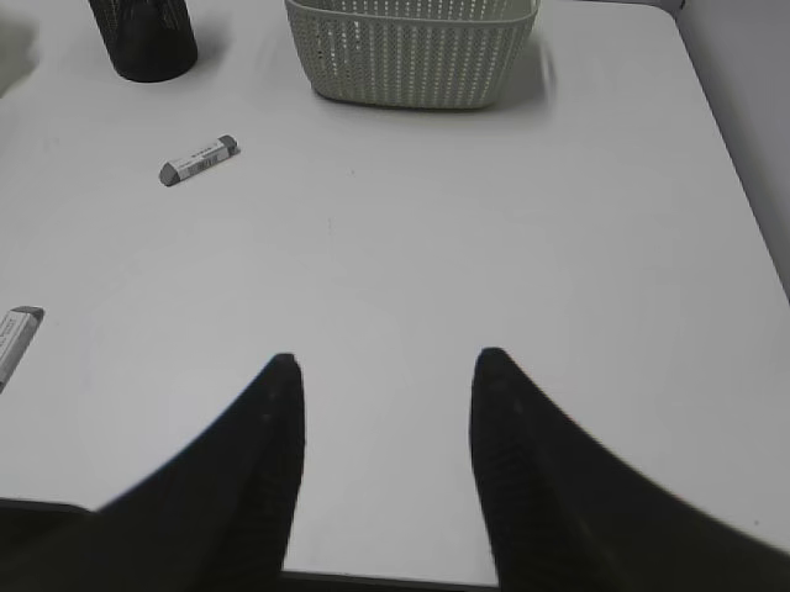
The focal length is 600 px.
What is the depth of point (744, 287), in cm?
42.4
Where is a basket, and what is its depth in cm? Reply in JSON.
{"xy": [426, 54], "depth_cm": 49.2}
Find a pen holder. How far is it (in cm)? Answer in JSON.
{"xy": [146, 33], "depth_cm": 52.7}
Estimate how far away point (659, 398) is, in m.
0.369
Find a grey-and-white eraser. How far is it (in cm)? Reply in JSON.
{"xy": [179, 169], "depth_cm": 46.4}
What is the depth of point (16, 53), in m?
0.572
